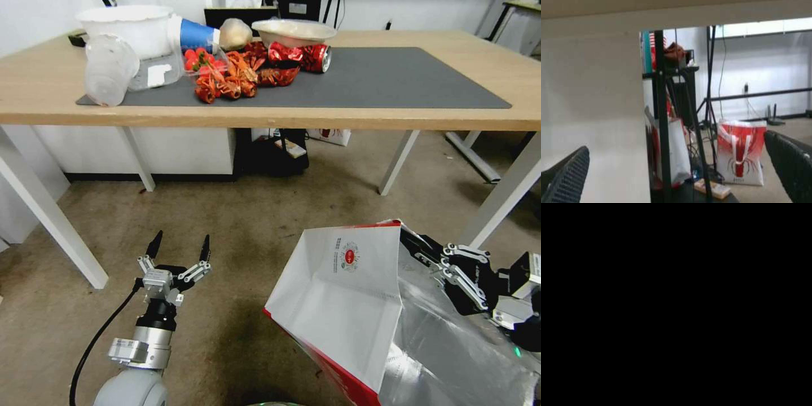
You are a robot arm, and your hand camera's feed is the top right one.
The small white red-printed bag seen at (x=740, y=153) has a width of 0.3 meters.
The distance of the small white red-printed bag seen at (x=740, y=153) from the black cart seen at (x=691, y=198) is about 0.4 meters.
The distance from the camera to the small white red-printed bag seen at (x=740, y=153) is 1.3 meters.
